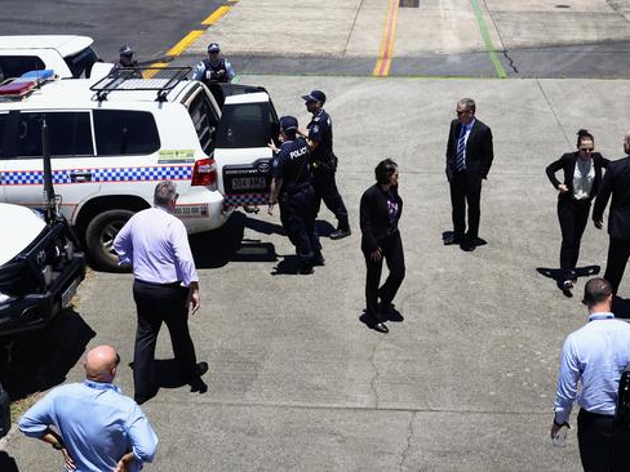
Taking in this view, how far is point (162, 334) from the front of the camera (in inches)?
354

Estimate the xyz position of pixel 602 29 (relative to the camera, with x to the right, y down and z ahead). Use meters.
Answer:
(6.71, -4.84, 22.08)

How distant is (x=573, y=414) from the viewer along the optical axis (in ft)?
24.8

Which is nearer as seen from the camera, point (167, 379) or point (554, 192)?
point (167, 379)

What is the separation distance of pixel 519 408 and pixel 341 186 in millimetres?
5525

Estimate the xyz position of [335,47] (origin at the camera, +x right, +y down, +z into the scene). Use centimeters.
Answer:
(43, -409, 2067)

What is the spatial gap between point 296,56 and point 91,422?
607 inches

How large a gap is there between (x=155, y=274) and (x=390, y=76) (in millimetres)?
11485

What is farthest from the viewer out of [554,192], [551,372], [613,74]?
[613,74]

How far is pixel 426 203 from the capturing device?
1204 centimetres

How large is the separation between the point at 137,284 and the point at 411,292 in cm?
320

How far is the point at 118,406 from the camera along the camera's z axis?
5.20m

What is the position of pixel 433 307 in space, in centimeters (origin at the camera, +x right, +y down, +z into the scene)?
(116, 71, 938)

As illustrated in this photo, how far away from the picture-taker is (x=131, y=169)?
9839 millimetres

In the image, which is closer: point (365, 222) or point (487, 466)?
point (487, 466)

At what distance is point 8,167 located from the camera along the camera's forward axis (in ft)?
32.5

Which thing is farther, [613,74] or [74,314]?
[613,74]

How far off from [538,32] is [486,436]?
16262mm

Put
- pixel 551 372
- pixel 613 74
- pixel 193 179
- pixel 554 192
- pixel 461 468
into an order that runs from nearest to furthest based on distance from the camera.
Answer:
pixel 461 468, pixel 551 372, pixel 193 179, pixel 554 192, pixel 613 74

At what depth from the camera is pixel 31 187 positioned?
32.5 feet

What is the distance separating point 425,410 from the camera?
761 cm

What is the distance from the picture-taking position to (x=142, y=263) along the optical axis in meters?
7.54

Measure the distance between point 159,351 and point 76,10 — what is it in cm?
1734
